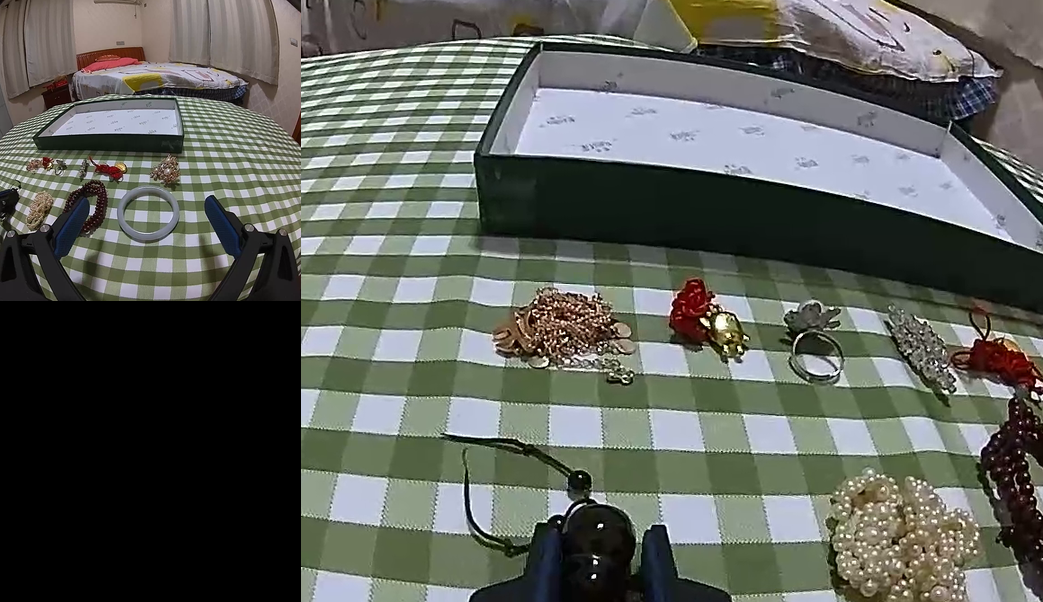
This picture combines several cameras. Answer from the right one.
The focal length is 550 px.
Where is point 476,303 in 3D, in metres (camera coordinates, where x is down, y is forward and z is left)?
(0.000, 0.182, 0.066)

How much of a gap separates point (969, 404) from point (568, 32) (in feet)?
2.164

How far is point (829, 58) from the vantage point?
2.743 ft

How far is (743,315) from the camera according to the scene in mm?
203

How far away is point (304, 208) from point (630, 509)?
208 mm

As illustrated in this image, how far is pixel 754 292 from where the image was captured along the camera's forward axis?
0.215m

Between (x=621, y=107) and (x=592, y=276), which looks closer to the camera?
(x=592, y=276)

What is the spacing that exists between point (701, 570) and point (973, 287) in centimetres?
20.7

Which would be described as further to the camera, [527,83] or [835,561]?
[527,83]

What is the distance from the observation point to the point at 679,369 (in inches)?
6.88

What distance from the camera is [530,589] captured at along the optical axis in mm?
84

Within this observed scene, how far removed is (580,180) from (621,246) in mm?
34

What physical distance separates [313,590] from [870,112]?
1.463ft

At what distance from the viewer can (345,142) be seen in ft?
0.909

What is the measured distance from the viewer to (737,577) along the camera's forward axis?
122 mm

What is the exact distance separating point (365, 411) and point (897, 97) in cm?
122.0

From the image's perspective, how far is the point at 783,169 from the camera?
316 millimetres

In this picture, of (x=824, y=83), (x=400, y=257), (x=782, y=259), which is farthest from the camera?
(x=824, y=83)

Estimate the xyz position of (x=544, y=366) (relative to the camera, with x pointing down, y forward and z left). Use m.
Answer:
(0.020, 0.165, 0.039)

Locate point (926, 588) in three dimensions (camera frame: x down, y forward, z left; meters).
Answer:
(0.068, 0.116, -0.067)

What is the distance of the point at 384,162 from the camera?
0.259 metres

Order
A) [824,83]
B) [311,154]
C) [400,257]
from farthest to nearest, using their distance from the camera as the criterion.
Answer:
[824,83], [311,154], [400,257]

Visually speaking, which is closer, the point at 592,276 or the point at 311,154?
the point at 592,276
